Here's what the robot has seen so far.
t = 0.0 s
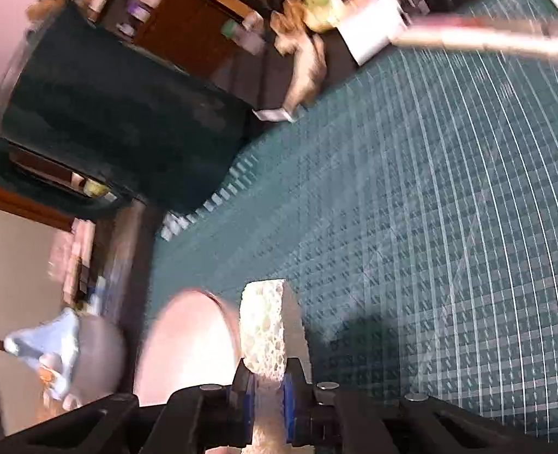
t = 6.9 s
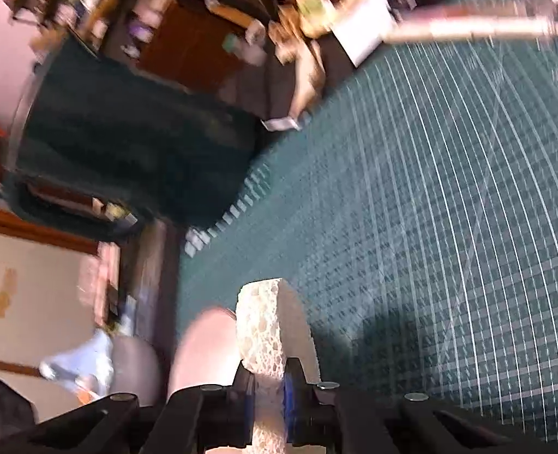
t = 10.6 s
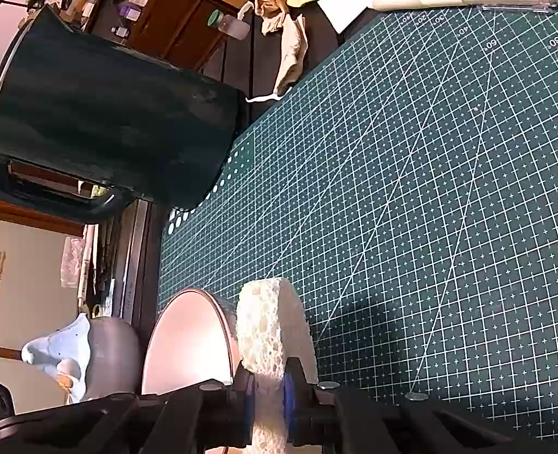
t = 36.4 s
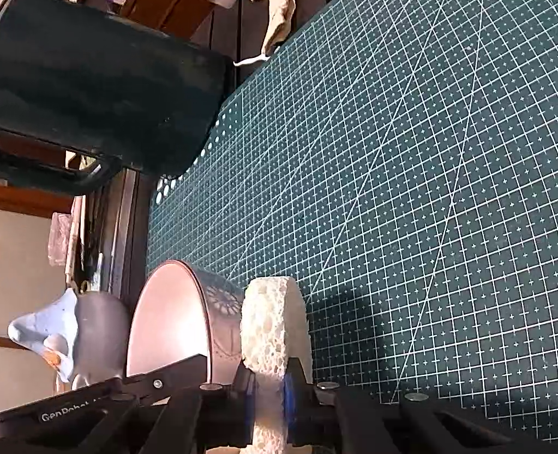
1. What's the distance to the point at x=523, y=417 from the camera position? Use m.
Approx. 0.110 metres
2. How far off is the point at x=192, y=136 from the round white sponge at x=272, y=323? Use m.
Approx. 0.268 metres
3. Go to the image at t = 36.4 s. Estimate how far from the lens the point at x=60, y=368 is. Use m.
Approx. 0.387 metres
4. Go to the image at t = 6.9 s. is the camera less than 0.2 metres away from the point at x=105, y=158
No
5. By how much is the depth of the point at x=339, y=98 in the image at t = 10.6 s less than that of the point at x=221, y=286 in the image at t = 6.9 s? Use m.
0.122 metres
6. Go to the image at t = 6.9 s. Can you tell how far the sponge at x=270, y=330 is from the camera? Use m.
Approx. 0.129 metres
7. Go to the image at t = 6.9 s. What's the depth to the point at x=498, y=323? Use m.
Approx. 0.156 metres
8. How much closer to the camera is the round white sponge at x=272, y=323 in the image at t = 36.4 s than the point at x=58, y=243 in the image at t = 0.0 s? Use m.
0.386 metres
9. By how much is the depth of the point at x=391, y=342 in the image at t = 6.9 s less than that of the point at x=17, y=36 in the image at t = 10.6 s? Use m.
0.063 metres
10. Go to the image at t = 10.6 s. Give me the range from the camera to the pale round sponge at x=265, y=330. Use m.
Approx. 0.130 metres
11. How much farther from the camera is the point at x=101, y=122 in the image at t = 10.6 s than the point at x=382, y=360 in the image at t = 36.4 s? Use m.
0.154 metres
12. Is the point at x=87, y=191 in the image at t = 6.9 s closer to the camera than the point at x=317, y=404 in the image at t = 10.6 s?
No
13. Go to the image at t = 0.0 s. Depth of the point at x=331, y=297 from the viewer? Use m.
Approx. 0.234 metres
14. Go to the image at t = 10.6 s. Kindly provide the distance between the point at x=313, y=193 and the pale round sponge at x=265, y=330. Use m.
Approx. 0.142 metres
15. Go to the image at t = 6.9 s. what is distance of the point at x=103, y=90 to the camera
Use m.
Approx. 0.323 metres
